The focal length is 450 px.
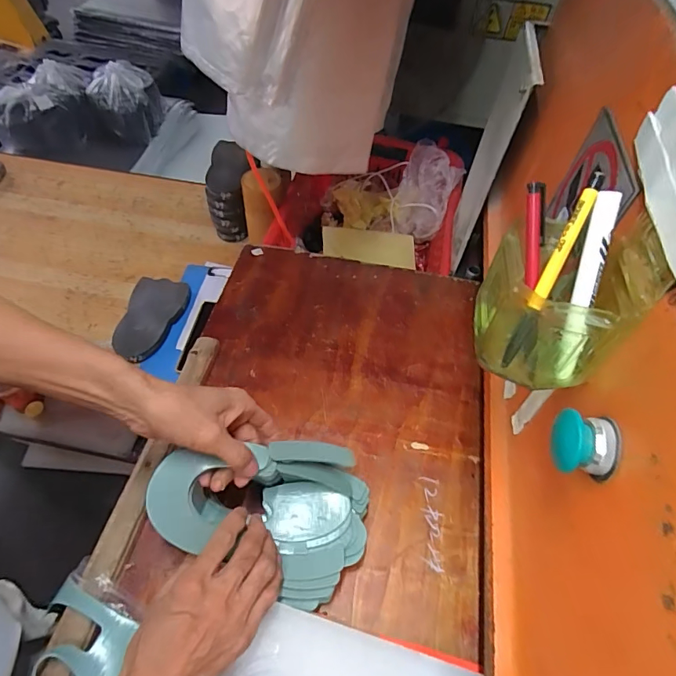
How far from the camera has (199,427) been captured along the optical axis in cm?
37.2

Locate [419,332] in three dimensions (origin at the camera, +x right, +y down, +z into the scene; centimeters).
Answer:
(11.8, -1.0, 66.1)

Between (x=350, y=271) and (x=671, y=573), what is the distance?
56.3cm

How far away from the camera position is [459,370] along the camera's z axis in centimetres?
62.6

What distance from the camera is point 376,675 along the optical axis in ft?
1.30

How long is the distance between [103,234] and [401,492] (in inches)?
34.96

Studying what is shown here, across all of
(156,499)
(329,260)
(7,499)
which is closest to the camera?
(156,499)

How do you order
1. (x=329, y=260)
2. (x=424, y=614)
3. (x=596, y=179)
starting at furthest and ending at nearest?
(x=329, y=260), (x=424, y=614), (x=596, y=179)

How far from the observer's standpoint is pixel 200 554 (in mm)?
374

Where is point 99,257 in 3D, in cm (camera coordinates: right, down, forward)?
(-53.9, -18.3, 98.1)

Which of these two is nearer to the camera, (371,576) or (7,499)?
(371,576)

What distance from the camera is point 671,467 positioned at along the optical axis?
0.756 feet

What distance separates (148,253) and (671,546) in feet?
3.39

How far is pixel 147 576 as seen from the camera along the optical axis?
45.4cm

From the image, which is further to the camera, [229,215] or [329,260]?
[229,215]

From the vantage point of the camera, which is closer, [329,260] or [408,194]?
[329,260]

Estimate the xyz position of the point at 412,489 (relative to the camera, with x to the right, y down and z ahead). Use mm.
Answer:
(85, 175, 531)

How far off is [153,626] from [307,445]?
19.1cm

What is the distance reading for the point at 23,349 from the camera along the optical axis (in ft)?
1.17

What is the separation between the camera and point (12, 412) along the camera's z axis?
1.23 m

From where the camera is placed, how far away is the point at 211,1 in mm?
398

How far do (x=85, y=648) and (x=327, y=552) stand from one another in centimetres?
22.6

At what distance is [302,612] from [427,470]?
0.21 meters
